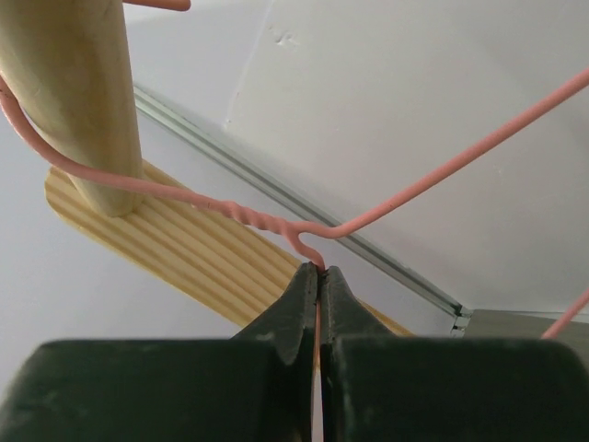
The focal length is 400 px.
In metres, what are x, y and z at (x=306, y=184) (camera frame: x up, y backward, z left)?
(0.066, -0.723, -0.024)

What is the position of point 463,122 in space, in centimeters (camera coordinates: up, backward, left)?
(9.5, -36.8, -16.2)

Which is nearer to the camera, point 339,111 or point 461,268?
point 339,111

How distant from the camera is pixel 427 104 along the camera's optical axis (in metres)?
0.378

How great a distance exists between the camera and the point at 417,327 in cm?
84.0

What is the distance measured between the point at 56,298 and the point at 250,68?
0.495 meters

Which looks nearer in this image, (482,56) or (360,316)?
(360,316)

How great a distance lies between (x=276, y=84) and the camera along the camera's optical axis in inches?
19.89

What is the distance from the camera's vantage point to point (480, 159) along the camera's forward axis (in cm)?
39.9

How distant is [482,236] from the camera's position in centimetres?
52.9

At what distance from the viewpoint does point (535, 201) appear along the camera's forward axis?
0.404 metres

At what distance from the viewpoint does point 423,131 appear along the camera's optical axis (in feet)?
1.361

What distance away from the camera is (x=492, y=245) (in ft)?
1.751

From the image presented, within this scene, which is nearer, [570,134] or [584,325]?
[570,134]

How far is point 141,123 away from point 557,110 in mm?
693

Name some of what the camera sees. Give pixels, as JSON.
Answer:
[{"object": "pink wire hanger", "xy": [263, 221]}, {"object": "wooden post", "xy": [70, 101]}]

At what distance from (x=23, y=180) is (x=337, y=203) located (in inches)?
20.86

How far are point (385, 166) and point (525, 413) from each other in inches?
20.04
